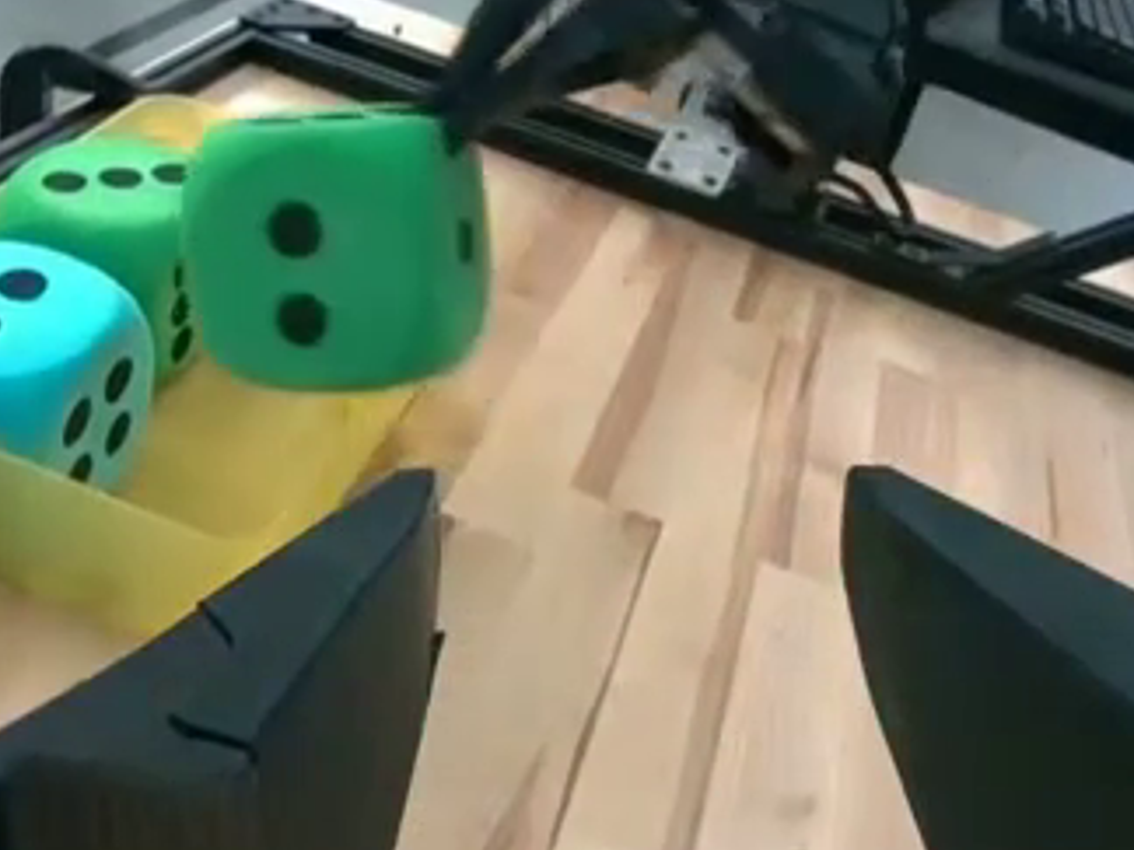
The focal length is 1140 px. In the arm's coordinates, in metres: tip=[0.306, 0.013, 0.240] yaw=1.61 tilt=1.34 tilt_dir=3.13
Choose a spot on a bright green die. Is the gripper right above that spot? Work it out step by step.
Bright green die: pixel (341, 253)
Spot straight below the gripper: below the picture
Error right in the picture ≈ -0.049 m
Error up in the picture ≈ 0.198 m
Picture right, in the arm's axes = (cos(yaw), sin(yaw)) = (cos(1.61), sin(1.61)) = (-0.039, 0.999)
Picture up, in the arm's axes = (-sin(yaw), cos(yaw)) = (-0.999, -0.039)
Move = error right · picture right + error up · picture up = -0.049 · (-0.039, 0.999) + 0.198 · (-0.999, -0.039) = (-0.196, -0.057) m
New position = tip + move = (0.306, 0.013) + (-0.196, -0.057) = (0.110, -0.044) m
Length of the move = √((-0.196)² + (-0.057)²) = 0.204 m
Lined up (within 0.02 m)? 0.204 ≥ 0.02, so no
